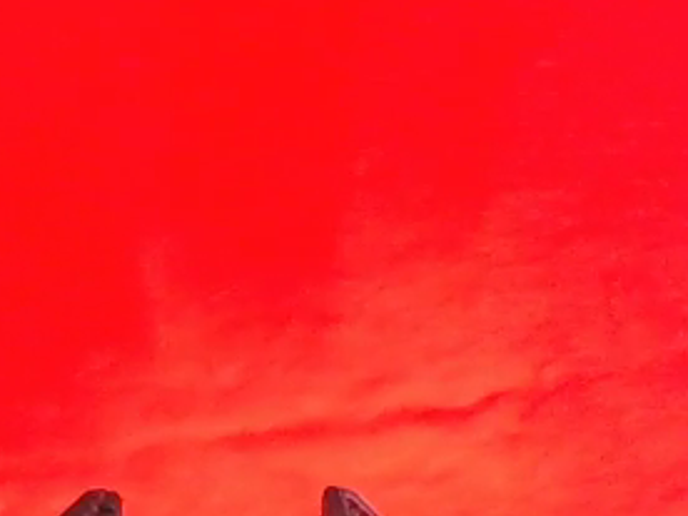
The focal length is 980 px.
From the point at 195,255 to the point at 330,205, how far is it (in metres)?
0.03

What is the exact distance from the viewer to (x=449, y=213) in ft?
0.66

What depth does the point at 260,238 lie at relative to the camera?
19.3 centimetres

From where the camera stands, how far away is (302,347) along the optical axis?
204 mm

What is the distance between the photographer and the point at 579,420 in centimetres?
22.7

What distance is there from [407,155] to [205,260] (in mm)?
44

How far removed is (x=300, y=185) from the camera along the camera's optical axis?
19.1cm

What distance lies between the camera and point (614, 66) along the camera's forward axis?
7.78 inches

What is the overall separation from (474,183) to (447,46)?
0.03 meters

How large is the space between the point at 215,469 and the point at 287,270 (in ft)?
0.16

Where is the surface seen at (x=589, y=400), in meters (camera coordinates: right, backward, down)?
(0.055, -0.226, 0.032)

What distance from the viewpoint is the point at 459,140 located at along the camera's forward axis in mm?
196

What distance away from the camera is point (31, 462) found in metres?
0.20

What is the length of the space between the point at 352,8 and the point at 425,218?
4.3cm

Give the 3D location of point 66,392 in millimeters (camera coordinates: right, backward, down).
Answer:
(-57, -195, 28)

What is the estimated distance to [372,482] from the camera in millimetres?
220

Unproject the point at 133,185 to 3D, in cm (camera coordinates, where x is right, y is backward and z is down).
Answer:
(-4.0, -18.3, -1.3)

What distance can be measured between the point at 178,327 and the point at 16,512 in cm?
5.6
